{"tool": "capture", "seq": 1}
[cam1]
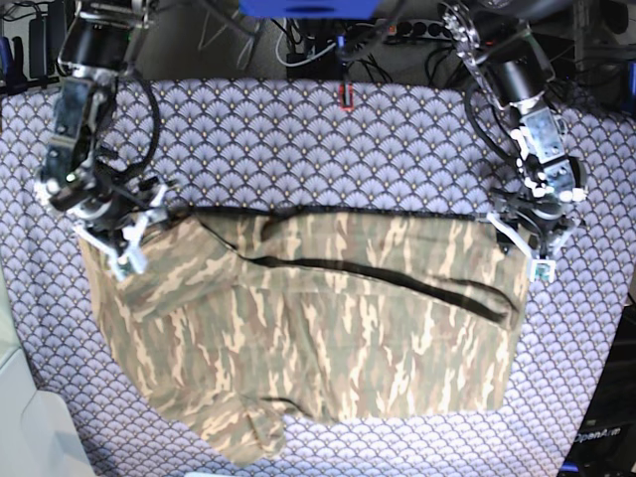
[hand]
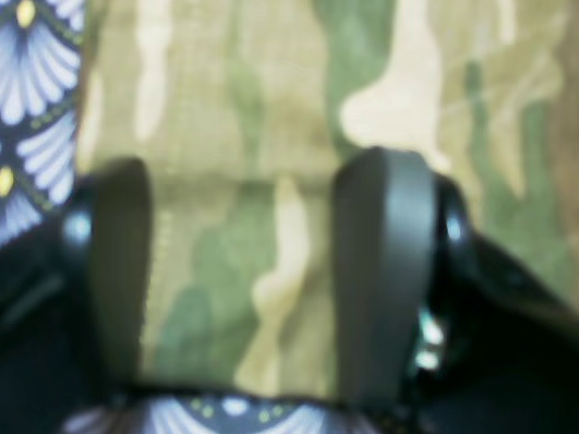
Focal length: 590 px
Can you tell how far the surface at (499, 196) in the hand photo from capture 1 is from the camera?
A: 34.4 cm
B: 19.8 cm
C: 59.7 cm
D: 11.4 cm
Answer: D
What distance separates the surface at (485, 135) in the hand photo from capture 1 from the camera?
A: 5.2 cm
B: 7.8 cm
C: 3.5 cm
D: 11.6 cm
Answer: D
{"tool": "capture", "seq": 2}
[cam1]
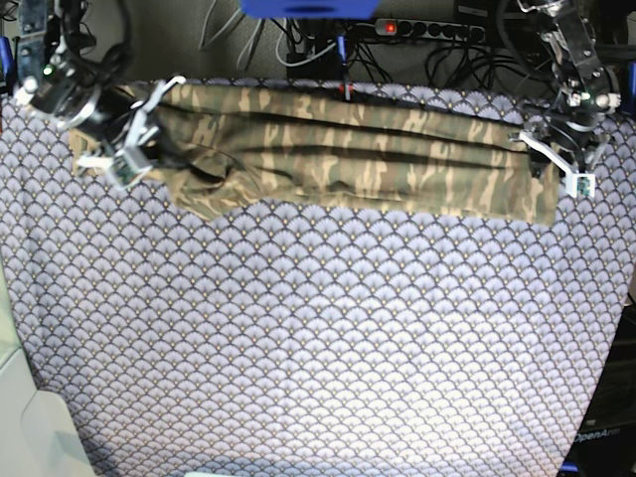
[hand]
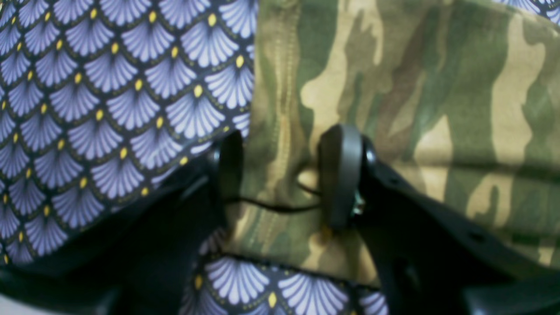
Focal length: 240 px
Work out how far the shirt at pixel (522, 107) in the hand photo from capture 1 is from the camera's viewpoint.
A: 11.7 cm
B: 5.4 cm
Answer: A
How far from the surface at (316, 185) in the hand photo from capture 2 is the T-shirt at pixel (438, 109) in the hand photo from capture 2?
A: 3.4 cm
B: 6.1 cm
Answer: B
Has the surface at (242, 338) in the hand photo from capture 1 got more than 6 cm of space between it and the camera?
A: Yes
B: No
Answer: A
